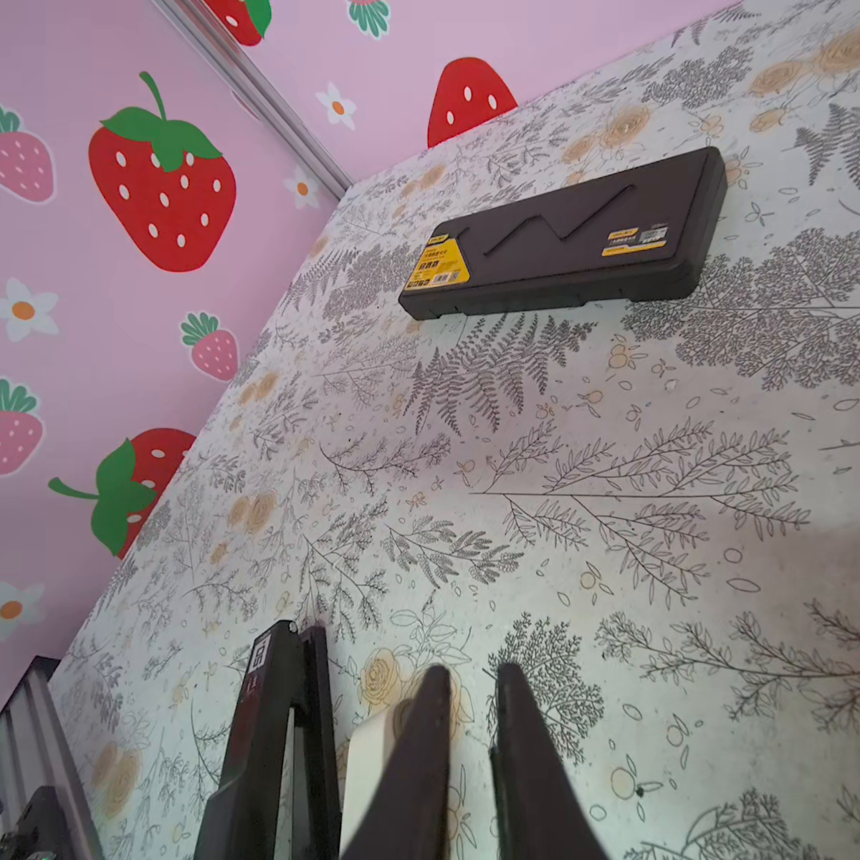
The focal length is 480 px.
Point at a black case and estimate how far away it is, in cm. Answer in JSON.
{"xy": [612, 237], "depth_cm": 29.3}
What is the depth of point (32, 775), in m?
0.437
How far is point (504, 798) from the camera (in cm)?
7.8
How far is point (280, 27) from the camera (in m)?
0.617
